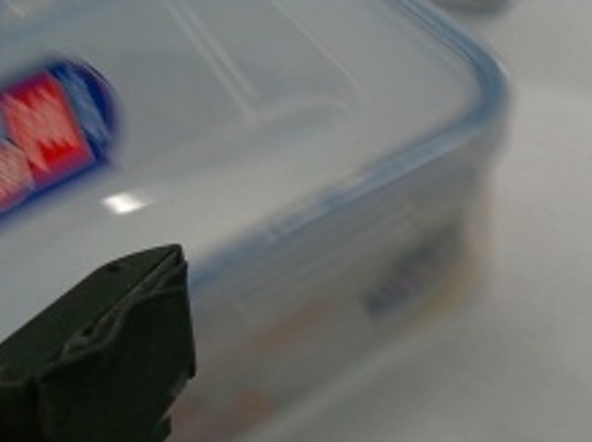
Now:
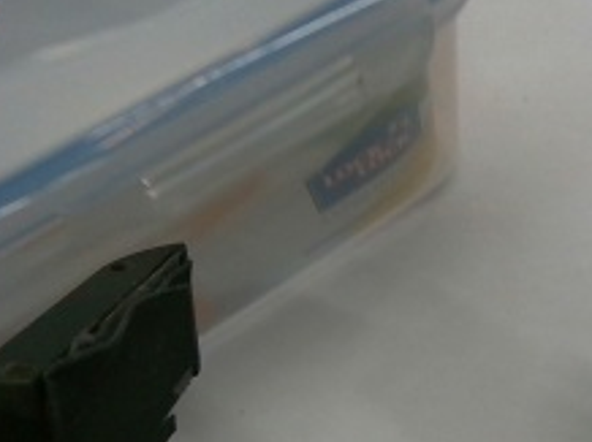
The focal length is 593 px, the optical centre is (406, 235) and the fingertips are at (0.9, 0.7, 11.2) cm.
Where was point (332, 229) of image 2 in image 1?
[380, 334]
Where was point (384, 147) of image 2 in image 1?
[431, 267]
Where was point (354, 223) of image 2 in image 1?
[401, 330]
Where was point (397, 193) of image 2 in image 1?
[440, 303]
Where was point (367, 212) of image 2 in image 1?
[412, 320]
